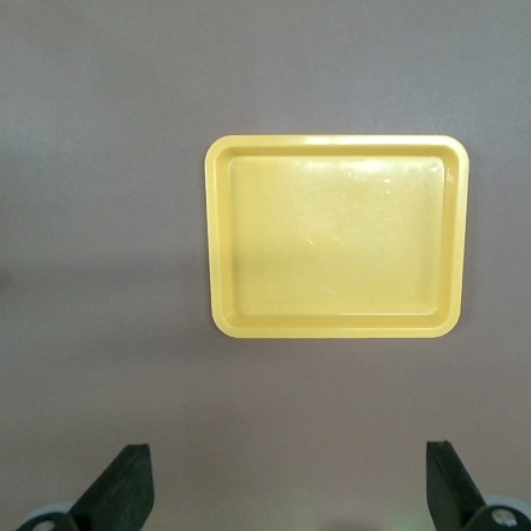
The real width of the yellow tray is roughly 33 centimeters.
The depth of the yellow tray is 63 centimeters.
